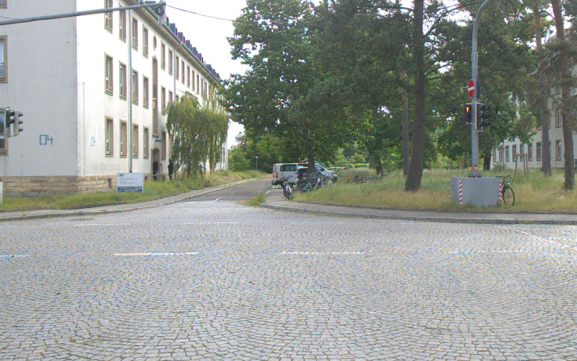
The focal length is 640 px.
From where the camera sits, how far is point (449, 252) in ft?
36.7

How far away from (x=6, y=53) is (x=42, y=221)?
16.4m

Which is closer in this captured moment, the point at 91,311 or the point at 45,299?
the point at 91,311

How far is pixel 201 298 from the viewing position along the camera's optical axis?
763 centimetres

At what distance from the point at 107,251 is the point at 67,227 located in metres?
5.74

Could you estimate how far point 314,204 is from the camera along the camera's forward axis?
25.1 metres

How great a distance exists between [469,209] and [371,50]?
806cm

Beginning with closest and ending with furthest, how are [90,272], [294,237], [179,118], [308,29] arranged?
1. [90,272]
2. [294,237]
3. [308,29]
4. [179,118]

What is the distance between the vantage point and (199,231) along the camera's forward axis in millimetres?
15090

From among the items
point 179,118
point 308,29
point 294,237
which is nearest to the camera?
point 294,237

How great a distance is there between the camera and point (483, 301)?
729 centimetres

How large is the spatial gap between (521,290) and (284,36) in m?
34.0

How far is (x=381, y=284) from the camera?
27.4 ft

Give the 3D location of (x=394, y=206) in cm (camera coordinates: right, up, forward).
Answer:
(373, -86, 2228)

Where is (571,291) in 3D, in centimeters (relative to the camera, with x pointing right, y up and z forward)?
(349, -131, 771)

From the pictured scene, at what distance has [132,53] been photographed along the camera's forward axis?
142 feet

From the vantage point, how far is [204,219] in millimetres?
19037

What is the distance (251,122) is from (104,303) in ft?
108

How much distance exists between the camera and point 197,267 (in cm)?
984

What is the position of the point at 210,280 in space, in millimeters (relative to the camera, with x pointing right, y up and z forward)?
(-1047, -1284, 8702)

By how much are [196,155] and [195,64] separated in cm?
1825

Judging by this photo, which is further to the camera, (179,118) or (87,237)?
(179,118)
